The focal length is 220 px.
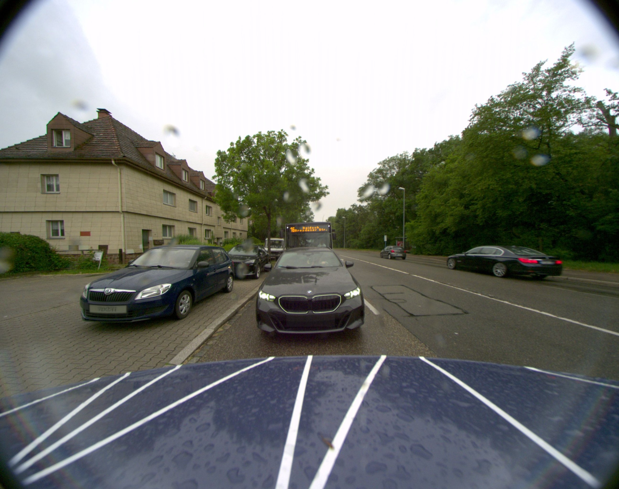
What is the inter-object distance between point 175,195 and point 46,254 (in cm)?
842

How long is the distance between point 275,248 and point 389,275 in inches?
443

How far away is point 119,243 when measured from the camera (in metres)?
13.0

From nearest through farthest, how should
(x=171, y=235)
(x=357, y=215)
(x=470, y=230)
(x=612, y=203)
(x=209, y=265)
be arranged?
1. (x=209, y=265)
2. (x=612, y=203)
3. (x=171, y=235)
4. (x=470, y=230)
5. (x=357, y=215)

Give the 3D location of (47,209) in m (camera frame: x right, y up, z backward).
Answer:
(-15.22, 2.19, -12.58)

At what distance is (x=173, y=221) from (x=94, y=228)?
17.1ft

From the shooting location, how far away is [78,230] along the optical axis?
505 inches

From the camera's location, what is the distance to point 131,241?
13.4 meters

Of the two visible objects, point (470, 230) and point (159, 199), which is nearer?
point (159, 199)

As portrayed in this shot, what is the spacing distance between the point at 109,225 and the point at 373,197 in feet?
178

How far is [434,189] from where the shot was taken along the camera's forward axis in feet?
89.9

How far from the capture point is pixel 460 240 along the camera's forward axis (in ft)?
81.3

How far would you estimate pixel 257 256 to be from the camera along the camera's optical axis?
10147 millimetres

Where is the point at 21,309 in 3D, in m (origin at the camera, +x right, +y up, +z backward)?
(-7.09, -1.54, -5.33)

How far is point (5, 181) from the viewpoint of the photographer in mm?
12456

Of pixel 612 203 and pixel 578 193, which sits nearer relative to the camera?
pixel 612 203

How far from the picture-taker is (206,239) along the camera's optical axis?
23787 mm

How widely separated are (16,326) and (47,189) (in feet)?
45.8

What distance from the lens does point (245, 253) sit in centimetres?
1051

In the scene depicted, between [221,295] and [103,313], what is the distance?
3.43 meters

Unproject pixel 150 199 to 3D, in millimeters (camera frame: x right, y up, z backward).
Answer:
(-10981, 3241, -14891)

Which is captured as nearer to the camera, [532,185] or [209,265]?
[209,265]

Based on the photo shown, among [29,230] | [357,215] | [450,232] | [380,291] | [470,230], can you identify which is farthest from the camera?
[357,215]
